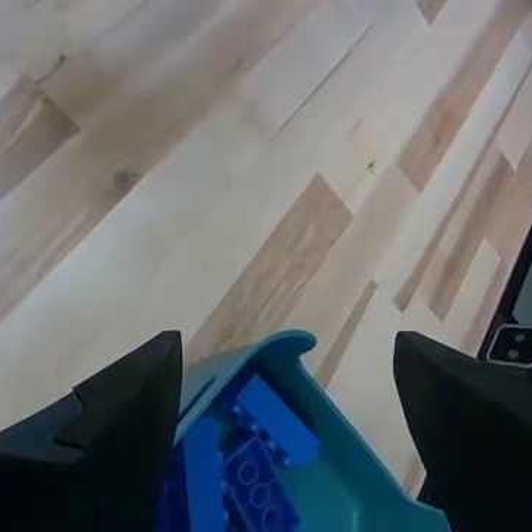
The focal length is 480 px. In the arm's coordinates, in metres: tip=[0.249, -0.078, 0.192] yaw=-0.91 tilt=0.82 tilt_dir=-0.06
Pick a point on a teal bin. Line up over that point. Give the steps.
Teal bin: pixel (271, 387)
Spot straight below the gripper: (65, 370)
Error right in the image ≈ 0.106 m
Error up in the image ≈ -0.008 m
Image right, in the arm's axes = (cos(yaw), sin(yaw)) = (cos(-0.91), sin(-0.91)) = (0.614, -0.790)
Image up, in the arm's axes = (-sin(yaw), cos(yaw)) = (0.790, 0.614)
Move = error right × image right + error up × image up = 0.106 × (0.614, -0.790) + (-0.008) × (0.790, 0.614) = (0.059, -0.089) m
Goal = tip + move = (0.249, -0.078) + (0.059, -0.089) = (0.308, -0.167) m
Length of the move = √(0.059² + (-0.089)²) = 0.107 m
Lined up before moving (within 0.02 m)? 0.107 ≥ 0.02, so no
